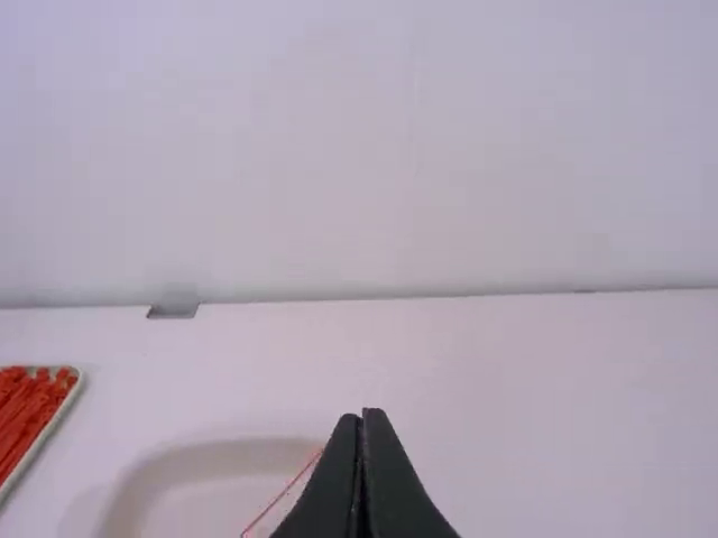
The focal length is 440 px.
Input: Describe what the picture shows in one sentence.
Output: A dark gripper points over a white surface with a pale tray beneath it, a tray of red pieces at the left edge, and a plain white wall behind.
Input: Distance from camera to the spot at (453, 323) minus distance to the white dish at (168, 475): what is it? A rough figure will do. Say it as you would aloud.
Output: Two hundred millimetres.
Input: Depth of the spot at (515, 73) from the viewer? A rough figure will do. Say it as you would aloud.
Output: Four hundred ninety millimetres.
Input: whats closer to the camera the spot at (239, 270) or the spot at (288, 36)
Output: The spot at (288, 36).
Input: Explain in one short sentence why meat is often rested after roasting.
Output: Resting lets the juices settle so the meat stays moist when it is cut.
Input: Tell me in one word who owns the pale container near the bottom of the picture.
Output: Unknown
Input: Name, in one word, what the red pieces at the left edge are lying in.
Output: Tray
Input: What's the camera's distance to the spot at (468, 62)? A rough figure will do. Say it as you would aloud.
Output: Four hundred eighty-four millimetres.
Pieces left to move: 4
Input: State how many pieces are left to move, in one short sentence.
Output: There are 4 pieces left to move.
